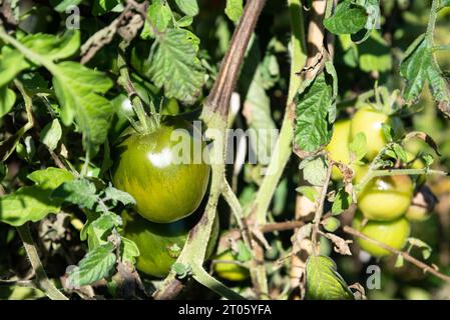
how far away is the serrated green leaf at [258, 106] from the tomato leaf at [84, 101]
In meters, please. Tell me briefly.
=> Close to 0.286 meters.
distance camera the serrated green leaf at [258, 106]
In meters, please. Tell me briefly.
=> 0.810 meters.
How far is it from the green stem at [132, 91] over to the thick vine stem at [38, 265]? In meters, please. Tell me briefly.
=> roughly 0.126 meters
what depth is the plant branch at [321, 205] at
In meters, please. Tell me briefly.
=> Close to 0.666 meters.
